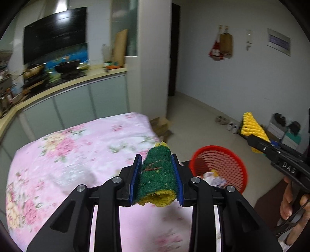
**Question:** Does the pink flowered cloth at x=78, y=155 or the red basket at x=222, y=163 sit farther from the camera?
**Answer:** red basket

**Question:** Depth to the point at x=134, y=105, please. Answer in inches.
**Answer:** 46.2

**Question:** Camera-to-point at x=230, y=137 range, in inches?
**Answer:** 56.1

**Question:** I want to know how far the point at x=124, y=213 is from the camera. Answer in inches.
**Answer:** 7.8

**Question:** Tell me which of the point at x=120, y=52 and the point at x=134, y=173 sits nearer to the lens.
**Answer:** point at x=134, y=173

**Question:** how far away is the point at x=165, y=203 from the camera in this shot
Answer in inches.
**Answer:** 3.3

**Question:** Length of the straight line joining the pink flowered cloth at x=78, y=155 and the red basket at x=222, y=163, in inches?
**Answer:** 20.0

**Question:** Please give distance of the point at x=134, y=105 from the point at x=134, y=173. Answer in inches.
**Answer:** 44.7

